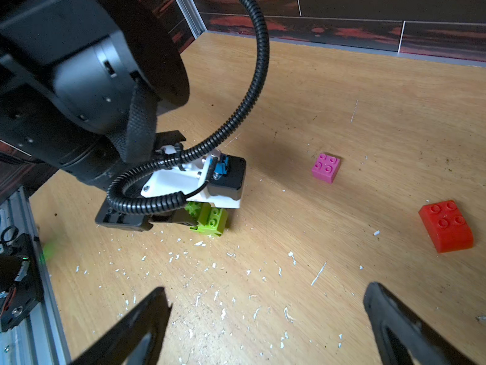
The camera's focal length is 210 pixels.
Q: Keeping the red brick at (x=446, y=225) where it is, which way must the pink brick at (x=325, y=168) be moved to reach it, right or left?
A: Right.
Q: In the image, should the red brick at (x=446, y=225) move up or down to reach the pink brick at (x=325, y=168)?
A: Up.
Q: Is the pink brick at (x=325, y=168) too wide to fit in the gripper, which opens to 0.02 metres?
A: Yep.
